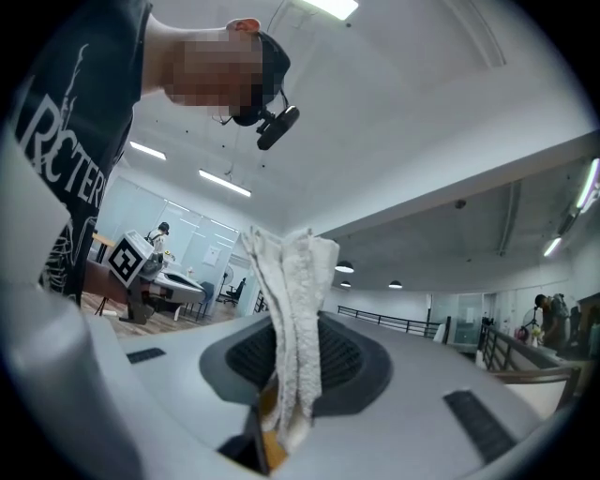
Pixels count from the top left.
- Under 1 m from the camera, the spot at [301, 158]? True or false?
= false
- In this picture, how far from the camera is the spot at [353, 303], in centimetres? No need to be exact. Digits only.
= 669
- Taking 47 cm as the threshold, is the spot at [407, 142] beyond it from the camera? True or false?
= true
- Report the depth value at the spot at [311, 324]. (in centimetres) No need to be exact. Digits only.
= 9
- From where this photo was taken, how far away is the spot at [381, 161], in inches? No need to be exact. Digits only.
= 56
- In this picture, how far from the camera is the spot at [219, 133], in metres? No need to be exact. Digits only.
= 2.36
